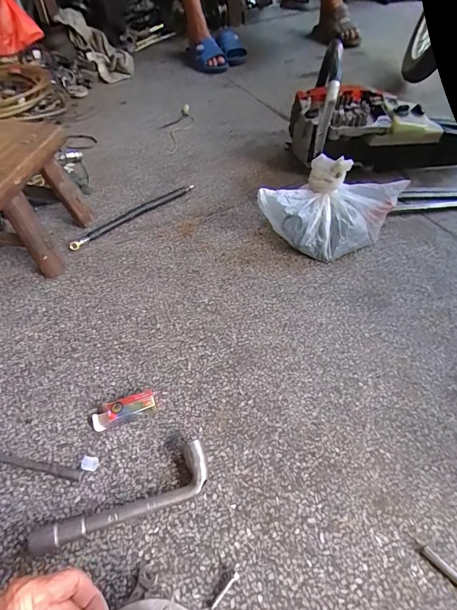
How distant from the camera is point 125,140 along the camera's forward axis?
40.65 inches

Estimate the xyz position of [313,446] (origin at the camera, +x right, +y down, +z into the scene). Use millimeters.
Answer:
(112, 187, 461)

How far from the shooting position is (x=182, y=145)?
1001 millimetres

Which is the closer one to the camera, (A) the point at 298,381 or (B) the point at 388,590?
(B) the point at 388,590

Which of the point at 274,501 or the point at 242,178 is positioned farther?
the point at 242,178

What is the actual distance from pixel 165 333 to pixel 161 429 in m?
0.159

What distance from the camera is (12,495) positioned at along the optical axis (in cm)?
43.2

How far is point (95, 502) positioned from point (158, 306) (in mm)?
308

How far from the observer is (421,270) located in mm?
664

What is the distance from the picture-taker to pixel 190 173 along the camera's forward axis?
88.9cm

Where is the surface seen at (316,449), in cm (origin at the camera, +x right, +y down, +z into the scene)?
(11.5, 19.0, 45.8)

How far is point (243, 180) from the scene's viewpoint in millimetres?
873

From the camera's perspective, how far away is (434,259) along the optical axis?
68.5 cm

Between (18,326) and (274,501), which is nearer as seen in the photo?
(274,501)

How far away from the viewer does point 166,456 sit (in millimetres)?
457

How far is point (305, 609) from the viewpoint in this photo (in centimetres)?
35.9

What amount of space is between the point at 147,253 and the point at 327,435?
0.469m

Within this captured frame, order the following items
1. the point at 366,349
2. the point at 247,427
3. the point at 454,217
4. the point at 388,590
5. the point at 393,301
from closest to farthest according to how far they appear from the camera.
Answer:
the point at 388,590 < the point at 247,427 < the point at 366,349 < the point at 393,301 < the point at 454,217

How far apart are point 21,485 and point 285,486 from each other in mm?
333

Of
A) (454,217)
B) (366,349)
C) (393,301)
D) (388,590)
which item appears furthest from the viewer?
(454,217)

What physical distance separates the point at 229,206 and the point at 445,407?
0.567 metres

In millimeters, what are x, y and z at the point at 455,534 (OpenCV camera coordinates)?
(259, 261, 399)

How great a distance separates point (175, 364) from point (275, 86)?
1246 millimetres
